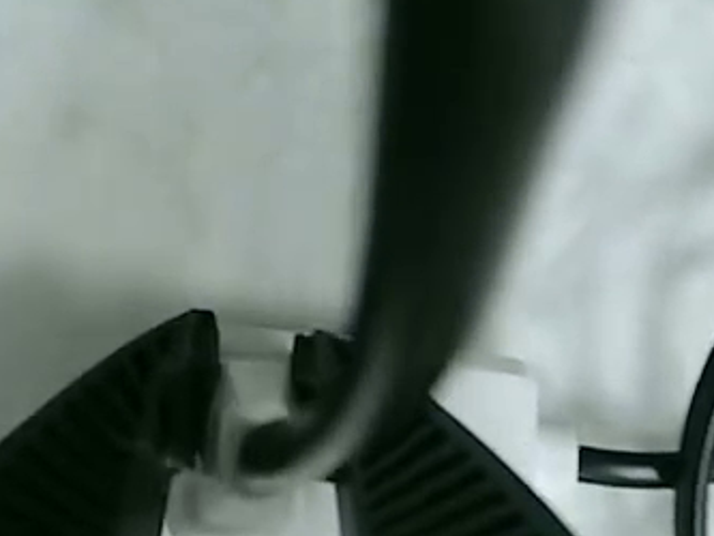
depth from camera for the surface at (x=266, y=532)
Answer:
12.7 centimeters
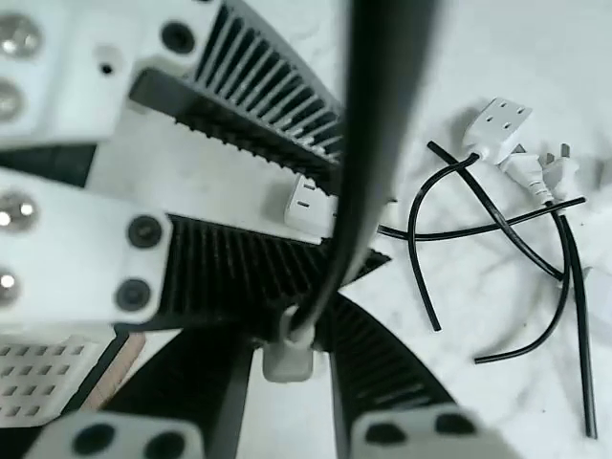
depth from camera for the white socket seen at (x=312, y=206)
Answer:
25.7 centimeters
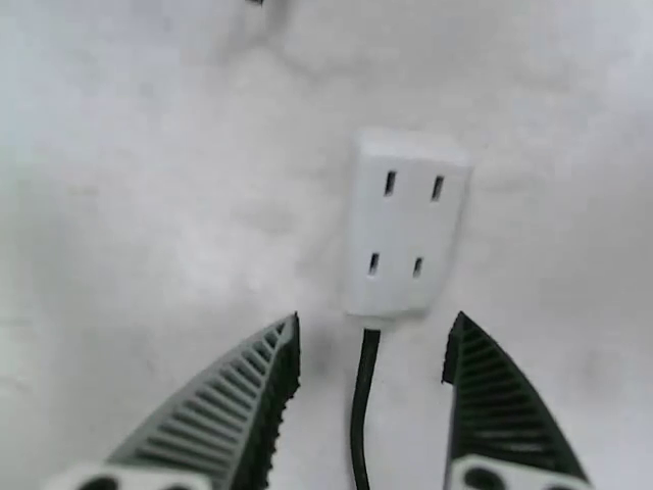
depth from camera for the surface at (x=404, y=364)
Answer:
15.2 centimeters
